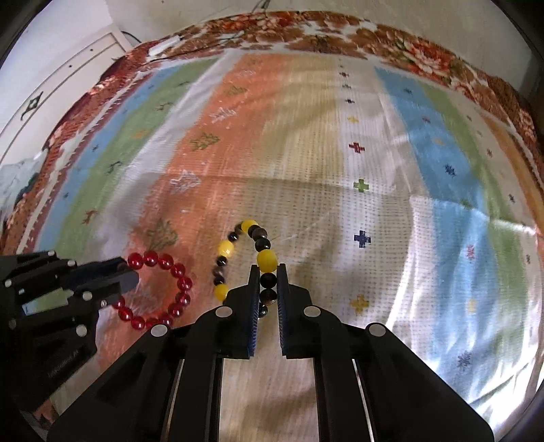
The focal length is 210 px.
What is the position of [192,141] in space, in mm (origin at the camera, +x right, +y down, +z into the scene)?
(-105, -109, 252)

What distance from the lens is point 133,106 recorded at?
341 mm

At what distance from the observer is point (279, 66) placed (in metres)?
0.344

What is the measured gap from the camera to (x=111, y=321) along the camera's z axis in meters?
0.147

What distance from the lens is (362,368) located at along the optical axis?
5.8 cm

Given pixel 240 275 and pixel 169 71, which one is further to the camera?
pixel 169 71

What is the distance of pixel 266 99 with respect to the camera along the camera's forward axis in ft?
0.928

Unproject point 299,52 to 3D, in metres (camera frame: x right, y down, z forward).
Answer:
(0.072, -0.428, 0.392)

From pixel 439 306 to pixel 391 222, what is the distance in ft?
0.315

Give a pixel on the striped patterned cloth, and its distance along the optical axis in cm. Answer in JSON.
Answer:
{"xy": [374, 211], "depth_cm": 18.1}

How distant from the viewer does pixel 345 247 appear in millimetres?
168

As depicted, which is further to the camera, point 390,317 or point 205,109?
point 205,109

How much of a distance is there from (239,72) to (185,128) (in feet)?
0.623

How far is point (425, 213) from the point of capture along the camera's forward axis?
172 mm

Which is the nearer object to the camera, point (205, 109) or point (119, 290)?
point (119, 290)

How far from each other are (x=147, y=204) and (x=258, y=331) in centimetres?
18.1

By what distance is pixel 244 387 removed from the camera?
0.405 ft

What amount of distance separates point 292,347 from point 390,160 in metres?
0.227
